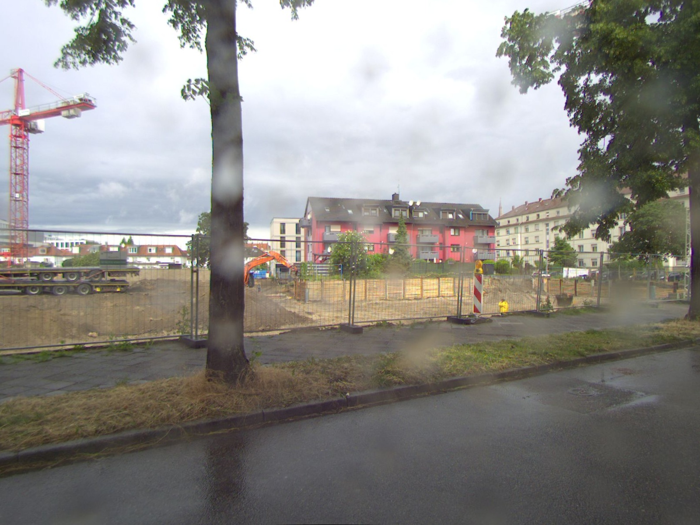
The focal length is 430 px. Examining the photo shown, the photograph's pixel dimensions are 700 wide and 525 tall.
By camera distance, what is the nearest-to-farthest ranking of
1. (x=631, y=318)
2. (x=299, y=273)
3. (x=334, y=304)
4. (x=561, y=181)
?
1. (x=631, y=318)
2. (x=561, y=181)
3. (x=334, y=304)
4. (x=299, y=273)

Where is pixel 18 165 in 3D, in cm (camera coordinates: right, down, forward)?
(-5823, -1639, 7302)

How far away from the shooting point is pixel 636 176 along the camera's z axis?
1116cm

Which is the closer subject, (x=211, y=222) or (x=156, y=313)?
(x=211, y=222)

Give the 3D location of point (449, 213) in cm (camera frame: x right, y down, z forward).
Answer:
(1782, -848, 7854)

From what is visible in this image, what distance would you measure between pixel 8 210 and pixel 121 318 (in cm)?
6457

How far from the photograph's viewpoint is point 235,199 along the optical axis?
16.0ft

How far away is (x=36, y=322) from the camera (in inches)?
978

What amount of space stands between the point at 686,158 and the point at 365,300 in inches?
1367

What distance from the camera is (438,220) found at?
77.2 metres

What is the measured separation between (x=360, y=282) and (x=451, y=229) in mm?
31406

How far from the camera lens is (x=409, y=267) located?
62.0 m

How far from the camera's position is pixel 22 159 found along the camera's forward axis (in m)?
74.1

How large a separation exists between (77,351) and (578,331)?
2166cm

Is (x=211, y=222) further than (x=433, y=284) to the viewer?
No

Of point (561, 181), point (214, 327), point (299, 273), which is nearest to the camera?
point (214, 327)

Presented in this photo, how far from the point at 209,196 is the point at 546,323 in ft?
29.8

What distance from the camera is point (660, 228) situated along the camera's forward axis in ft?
182

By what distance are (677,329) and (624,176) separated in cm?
395

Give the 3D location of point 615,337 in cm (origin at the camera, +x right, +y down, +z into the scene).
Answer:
(533, 146, 891)

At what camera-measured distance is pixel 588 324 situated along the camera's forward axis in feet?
34.1

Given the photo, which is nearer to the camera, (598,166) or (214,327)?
(214,327)

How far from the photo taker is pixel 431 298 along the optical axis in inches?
1936
